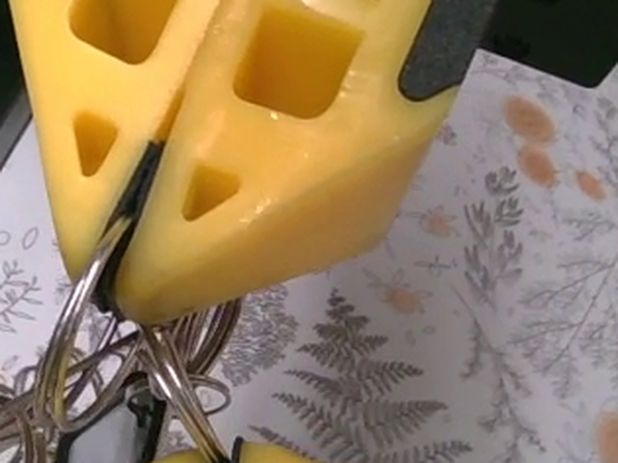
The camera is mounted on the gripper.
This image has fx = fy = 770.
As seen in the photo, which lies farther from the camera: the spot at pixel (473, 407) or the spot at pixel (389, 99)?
spot at pixel (473, 407)
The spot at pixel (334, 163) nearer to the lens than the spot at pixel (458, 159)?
Yes
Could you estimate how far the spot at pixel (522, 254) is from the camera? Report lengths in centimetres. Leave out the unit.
43.4
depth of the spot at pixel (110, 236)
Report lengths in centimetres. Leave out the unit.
7.6
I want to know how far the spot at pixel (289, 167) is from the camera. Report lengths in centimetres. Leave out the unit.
7.6
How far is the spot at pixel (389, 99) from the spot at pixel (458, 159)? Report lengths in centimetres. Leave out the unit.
38.8
